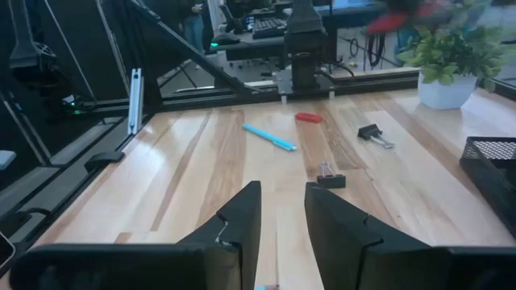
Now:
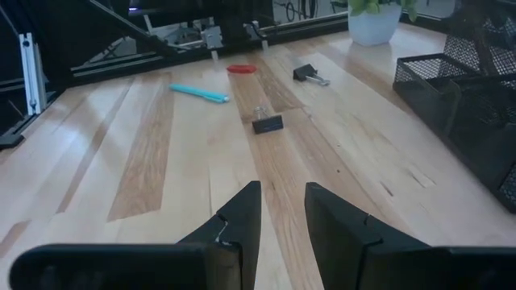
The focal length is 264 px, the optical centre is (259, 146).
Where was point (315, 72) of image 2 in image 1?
[380, 133]
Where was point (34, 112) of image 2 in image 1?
[131, 132]
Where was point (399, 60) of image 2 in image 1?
[469, 138]
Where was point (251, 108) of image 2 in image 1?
[316, 161]
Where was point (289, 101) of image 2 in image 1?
[352, 160]
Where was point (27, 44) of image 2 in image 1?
[136, 77]
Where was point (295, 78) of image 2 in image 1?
[360, 136]
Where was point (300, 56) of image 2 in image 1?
[365, 112]
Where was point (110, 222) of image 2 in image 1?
hidden
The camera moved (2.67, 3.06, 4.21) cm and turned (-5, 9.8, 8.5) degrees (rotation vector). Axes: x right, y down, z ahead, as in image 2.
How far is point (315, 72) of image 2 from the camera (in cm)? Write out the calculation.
In image 1: (380, 133)
Lens distortion: small
Corrected for the turn = (380, 133) rotated by (5, -9.8, -8.5) degrees = (325, 98)
Shift in y = 98 − 72 = 26 px
Pixels from centre = 98 − 146 = -48 px
Depth = (focal length × move down − pixels from centre × move ahead) ÷ shift = (264 × 3.06 − (-48) × 4.21) ÷ 26 = (807.84 − (-202.08)) ÷ 26 = 1009.92 ÷ 26 = 38.8 cm
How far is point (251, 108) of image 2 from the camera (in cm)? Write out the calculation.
In image 1: (316, 161)
Lens distortion: small
Corrected for the turn = (316, 161) rotated by (5, -9.8, -8.5) degrees = (270, 133)
Shift in y = 133 − 108 = 25 px
Pixels from centre = 133 − 146 = -13 px
Depth = (focal length × move down − pixels from centre × move ahead) ÷ shift = (264 × 3.06 − (-13) × 4.21) ÷ 25 = (807.84 − (-54.73)) ÷ 25 = 862.57 ÷ 25 = 34.5 cm
